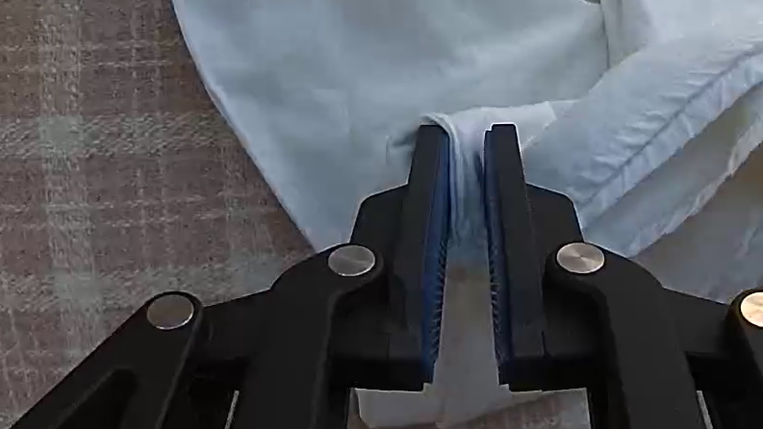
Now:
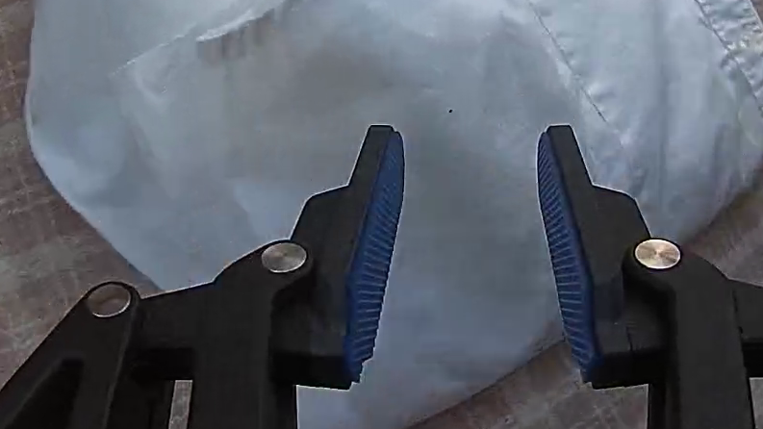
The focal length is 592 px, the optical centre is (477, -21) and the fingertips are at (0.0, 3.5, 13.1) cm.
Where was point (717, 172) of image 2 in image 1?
out of view
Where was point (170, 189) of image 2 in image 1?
[335, 103]
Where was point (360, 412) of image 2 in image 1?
[437, 396]
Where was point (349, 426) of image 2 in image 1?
[425, 406]
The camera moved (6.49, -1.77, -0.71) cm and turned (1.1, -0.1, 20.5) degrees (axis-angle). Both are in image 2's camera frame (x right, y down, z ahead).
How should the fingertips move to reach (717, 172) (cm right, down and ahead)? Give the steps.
Match in image 1: out of view, so can't triangulate
Estimated depth ~ 20.2 cm
Right of the camera ~ 9.1 cm
Down from the camera ~ 7.3 cm
Offset = (right, down, depth) - fingertips = (9.1, 7.3, 20.2) - (0.0, 3.5, 13.1) = (9.1, 3.8, 7.1) cm
Between the fingers? no
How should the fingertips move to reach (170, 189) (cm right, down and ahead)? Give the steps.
Match in image 1: (335, 103)
Lens distortion: too large to triangulate
Estimated depth ~ 13.9 cm
Right of the camera ~ -8.4 cm
Down from the camera ~ 5.7 cm
Offset = (right, down, depth) - fingertips = (-8.4, 5.7, 13.9) - (0.0, 3.5, 13.1) = (-8.4, 2.2, 0.8) cm
Between the fingers? no
